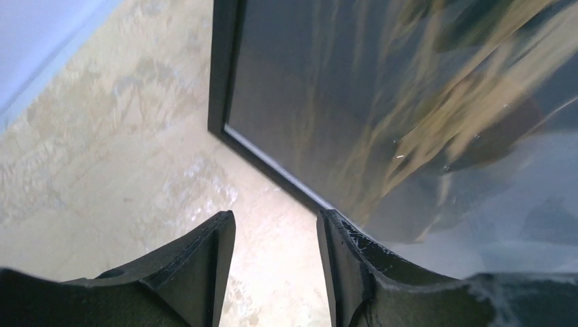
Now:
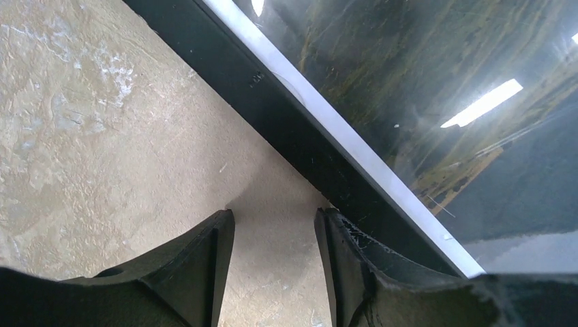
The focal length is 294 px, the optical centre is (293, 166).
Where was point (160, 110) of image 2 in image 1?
[245, 207]
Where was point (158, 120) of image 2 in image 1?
[244, 211]
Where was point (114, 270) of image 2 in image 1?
on the gripper
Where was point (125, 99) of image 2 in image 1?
[233, 203]
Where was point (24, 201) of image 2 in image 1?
hidden
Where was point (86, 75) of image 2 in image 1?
[221, 194]
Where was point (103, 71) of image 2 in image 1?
[227, 193]
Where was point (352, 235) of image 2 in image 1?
on the gripper
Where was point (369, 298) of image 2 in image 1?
on the gripper
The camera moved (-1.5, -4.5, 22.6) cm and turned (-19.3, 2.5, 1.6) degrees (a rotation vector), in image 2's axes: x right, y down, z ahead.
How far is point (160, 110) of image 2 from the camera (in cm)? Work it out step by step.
Match in image 1: (245, 207)
Lens distortion: small
With the camera's turn undone = (245, 207) rotated by (19.3, -2.5, -1.6) degrees = (231, 108)
Parallax in x = 231 - 160 = 71 px
Pixels from centre = 231 - 293 = -62 px
Depth = (focal length × move right - pixels from centre × move ahead) / parallax = (294 × (-1.5) - (-62) × 22.6) / 71 = (-441 - (-1401.2)) / 71 = 960.2 / 71 = 13.5 cm
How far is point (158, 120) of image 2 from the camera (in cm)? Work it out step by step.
Match in image 1: (244, 211)
Lens distortion: small
With the camera's turn undone = (244, 211) rotated by (19.3, -2.5, -1.6) degrees = (230, 113)
Parallax in x = 230 - 158 = 72 px
Pixels from centre = 230 - 293 = -63 px
Depth = (focal length × move right - pixels from centre × move ahead) / parallax = (294 × (-1.5) - (-63) × 22.6) / 72 = (-441 - (-1423.8)) / 72 = 982.8 / 72 = 13.6 cm
